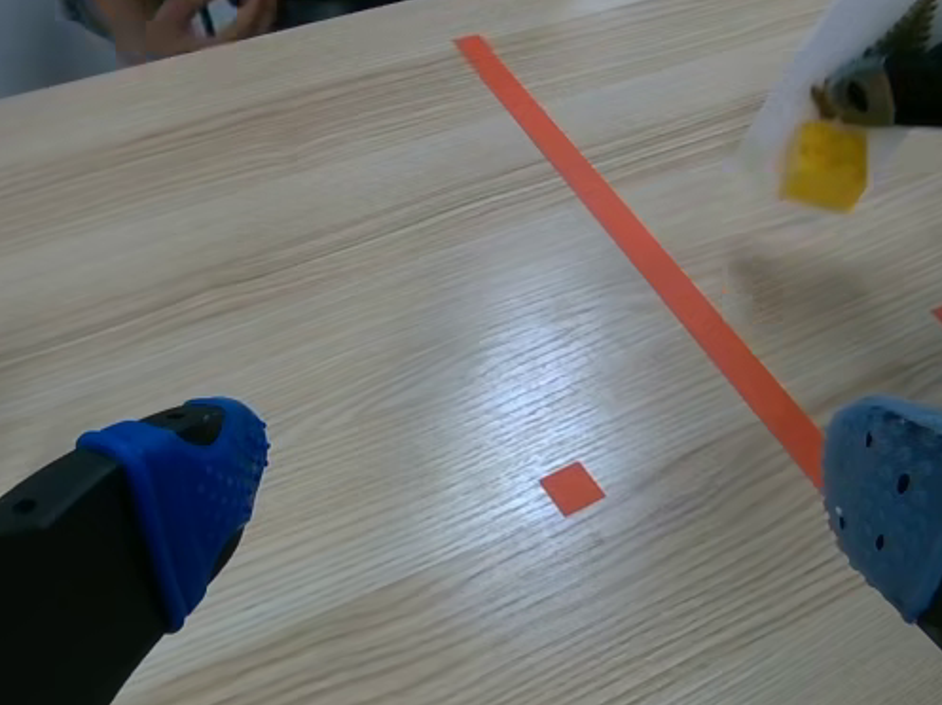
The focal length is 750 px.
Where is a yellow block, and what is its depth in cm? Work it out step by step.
Pixel: (823, 160)
Edges: (816, 208), (837, 123)
Size in the image = √((837 − 816)² + (208 − 123)²) = 88 px
Physical size ≈ 3.7 cm
Depth = focal length × physical size ÷ size in the image = 750 × 3.7 ÷ 88 = 31.5 cm
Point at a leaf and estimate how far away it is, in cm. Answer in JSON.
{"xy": [923, 8], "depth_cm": 28.8}
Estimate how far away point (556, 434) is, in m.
0.32
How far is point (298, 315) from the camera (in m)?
0.36
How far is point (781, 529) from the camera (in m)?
0.30
